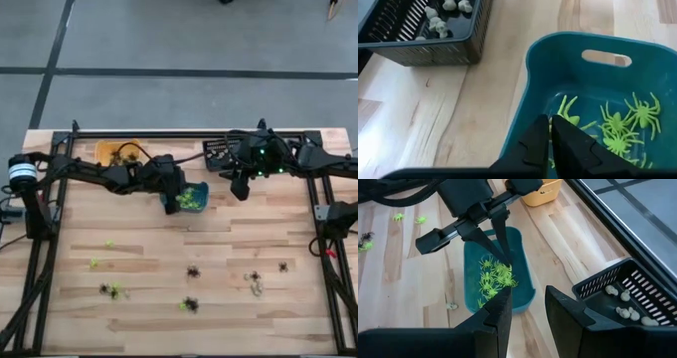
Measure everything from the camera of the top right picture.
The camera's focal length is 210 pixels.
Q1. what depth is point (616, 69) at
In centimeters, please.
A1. 14.7 centimeters from the camera.

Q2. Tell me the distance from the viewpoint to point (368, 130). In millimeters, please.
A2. The camera is 208 millimeters from point (368, 130).

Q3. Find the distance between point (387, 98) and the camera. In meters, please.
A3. Roughly 0.221 meters.

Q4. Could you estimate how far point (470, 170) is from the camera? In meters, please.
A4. 0.036 meters or so.

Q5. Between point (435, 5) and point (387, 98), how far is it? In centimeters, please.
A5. Close to 12.8 centimeters.

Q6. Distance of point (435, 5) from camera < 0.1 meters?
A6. No

